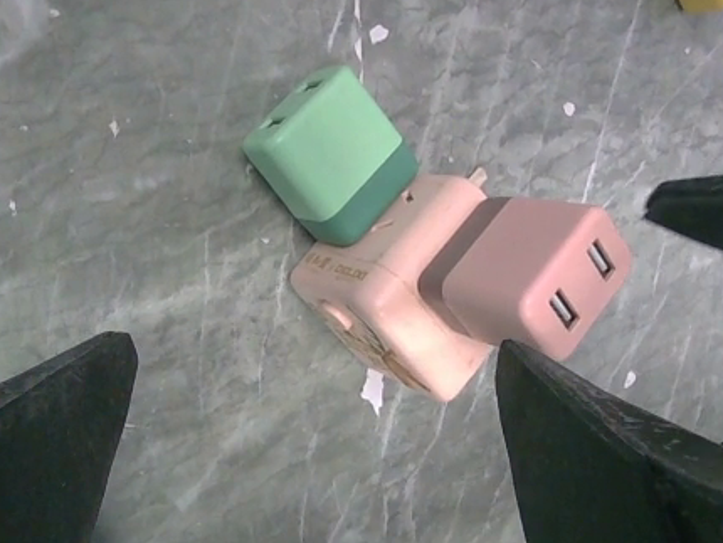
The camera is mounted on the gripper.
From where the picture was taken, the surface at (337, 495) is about 272 millimeters away.
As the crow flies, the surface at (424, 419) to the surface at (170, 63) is 180 millimeters.
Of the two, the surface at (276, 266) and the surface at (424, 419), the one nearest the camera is the surface at (276, 266).
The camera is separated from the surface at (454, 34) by 268 millimeters.
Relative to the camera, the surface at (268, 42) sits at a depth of 225 millimeters.
